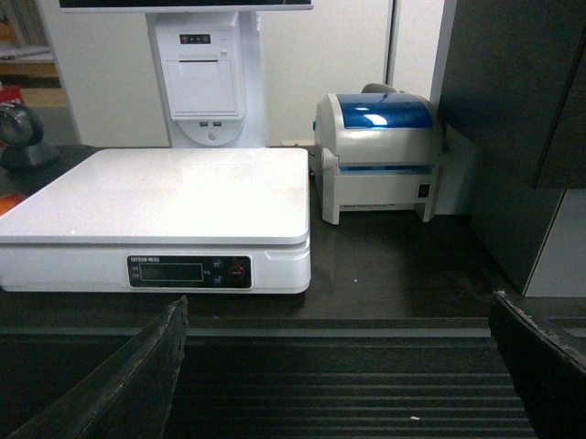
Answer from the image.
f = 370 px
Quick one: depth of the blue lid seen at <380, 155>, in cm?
It's roughly 51.3 cm from the lens.

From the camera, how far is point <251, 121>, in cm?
Roughly 66.2 cm from the viewpoint.

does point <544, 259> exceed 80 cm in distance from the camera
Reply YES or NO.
NO.

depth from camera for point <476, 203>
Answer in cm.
About 54.1 cm.

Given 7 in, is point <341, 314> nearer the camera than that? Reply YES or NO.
NO.

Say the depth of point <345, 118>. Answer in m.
Roughly 0.514 m from the viewpoint.

